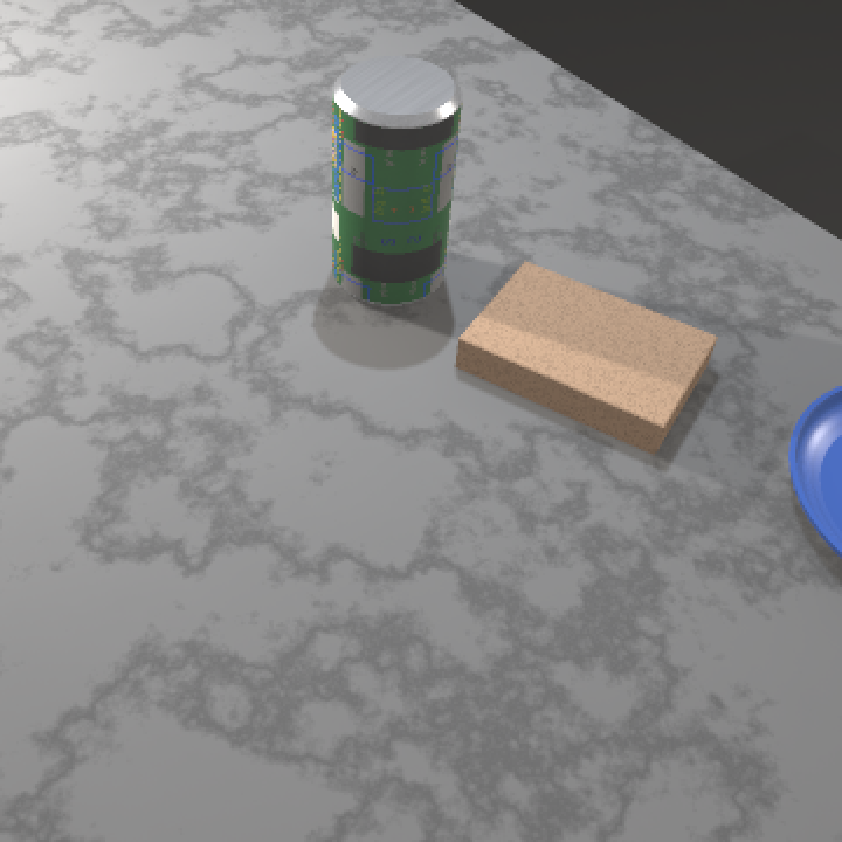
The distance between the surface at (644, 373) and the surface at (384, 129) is 17.9 centimetres.
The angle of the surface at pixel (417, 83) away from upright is 90°.
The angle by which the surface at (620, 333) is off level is 0°.
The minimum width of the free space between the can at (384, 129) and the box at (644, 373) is 3.9 centimetres.
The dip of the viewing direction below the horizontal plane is 47°.
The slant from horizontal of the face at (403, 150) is 90°.
